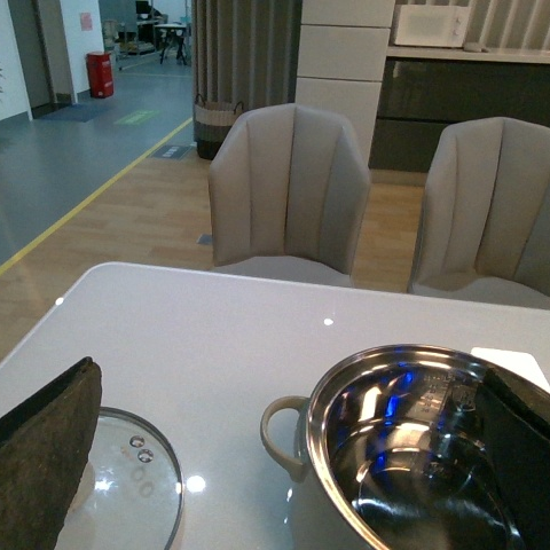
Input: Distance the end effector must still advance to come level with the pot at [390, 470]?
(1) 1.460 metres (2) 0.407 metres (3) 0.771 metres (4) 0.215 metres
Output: 4
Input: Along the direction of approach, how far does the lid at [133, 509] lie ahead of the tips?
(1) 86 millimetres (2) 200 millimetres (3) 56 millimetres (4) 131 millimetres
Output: 2
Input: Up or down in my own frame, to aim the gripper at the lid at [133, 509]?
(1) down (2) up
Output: 1
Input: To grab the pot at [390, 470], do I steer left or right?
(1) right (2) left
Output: 1
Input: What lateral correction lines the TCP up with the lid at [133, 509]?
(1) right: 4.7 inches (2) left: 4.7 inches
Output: 2
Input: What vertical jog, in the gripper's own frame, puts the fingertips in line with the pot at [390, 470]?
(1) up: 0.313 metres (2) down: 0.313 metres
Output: 2
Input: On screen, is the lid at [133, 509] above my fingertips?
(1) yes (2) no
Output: 2
